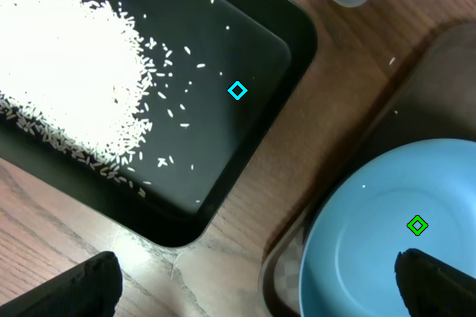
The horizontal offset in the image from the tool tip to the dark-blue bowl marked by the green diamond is 0.140 m to the right.
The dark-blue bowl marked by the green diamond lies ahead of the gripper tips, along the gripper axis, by 0.133 m.
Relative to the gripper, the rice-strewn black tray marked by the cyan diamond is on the left.
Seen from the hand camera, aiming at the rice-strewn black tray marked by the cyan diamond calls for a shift up.
